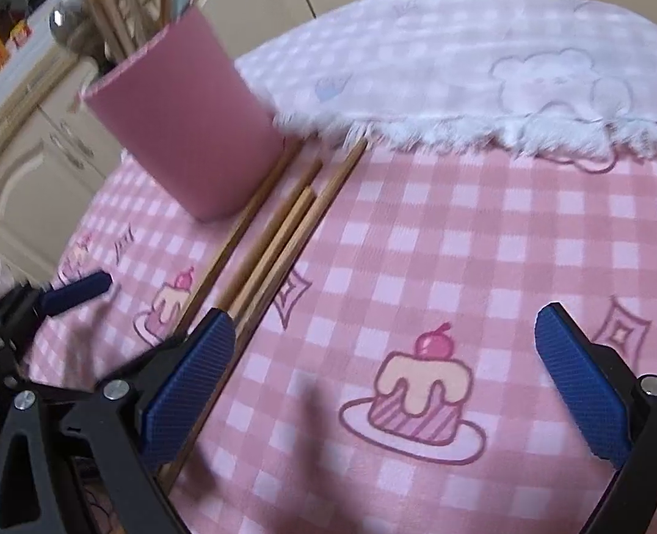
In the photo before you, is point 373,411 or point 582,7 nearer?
point 373,411

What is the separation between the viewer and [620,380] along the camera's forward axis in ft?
0.213

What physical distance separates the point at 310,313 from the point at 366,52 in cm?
19.4

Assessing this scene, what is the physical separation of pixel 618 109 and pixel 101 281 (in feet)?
1.065

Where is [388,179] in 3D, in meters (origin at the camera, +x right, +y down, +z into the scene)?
(0.030, -0.043, 0.182)

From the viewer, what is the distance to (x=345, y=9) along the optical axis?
0.964ft

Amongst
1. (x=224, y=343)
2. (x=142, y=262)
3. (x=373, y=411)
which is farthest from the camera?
(x=142, y=262)

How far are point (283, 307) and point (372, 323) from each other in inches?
1.75

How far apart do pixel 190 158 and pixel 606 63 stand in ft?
0.799

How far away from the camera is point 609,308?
0.365 feet

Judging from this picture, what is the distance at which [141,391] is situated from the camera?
0.078 m

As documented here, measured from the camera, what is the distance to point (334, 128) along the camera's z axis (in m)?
0.205

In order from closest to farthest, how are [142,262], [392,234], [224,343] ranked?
[224,343] < [392,234] < [142,262]

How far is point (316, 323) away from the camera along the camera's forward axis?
16.3 centimetres

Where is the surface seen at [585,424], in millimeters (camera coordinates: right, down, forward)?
(61, 43, 72)

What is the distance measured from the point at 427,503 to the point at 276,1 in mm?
1252

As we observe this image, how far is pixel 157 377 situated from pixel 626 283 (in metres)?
0.157

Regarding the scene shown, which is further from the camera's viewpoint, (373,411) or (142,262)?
(142,262)

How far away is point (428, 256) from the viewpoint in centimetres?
15.5

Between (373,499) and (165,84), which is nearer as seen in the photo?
(373,499)

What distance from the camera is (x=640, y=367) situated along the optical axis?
3.80 inches

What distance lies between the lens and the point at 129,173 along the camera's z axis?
0.308 m

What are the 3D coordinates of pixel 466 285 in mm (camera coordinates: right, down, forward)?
(54, 8, 142)
